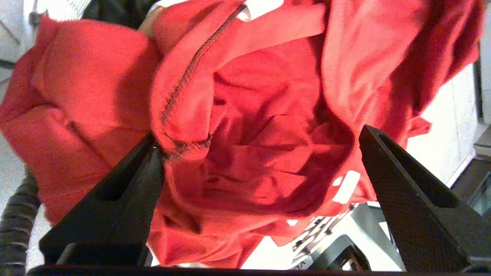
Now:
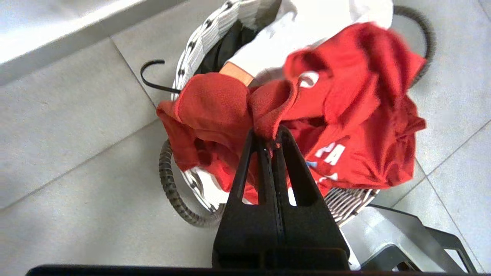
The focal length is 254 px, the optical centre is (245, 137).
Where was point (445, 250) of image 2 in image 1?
[379, 223]
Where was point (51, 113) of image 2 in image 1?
out of view
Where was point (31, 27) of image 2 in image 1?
out of view
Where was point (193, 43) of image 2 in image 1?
out of view
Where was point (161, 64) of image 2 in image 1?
out of view
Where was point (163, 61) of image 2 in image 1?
out of view
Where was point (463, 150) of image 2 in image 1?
hidden
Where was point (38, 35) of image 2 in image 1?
out of view
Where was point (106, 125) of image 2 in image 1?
out of view
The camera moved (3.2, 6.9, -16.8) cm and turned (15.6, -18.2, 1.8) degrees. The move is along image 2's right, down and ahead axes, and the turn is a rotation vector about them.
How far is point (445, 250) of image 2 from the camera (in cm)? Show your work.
In image 1: (379, 223)
Lens distortion: small
Corrected for the turn = (379, 223) rotated by (-15.6, 18.2, -1.8) degrees = (556, 347)
Disparity in x = 556 - 445 = 111 px
Pixels from centre = 556 - 245 = 311 px
Depth = (focal length · move right - pixels from centre · move ahead) / disparity = (254 · 3.2 - 311 · (-16.8)) / 111 = (812.8 - (-5224.8)) / 111 = 6037.6 / 111 = 54.4 cm
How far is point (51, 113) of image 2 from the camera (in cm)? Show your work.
In image 1: out of view, so can't triangulate
Depth ≈ 59.4 cm
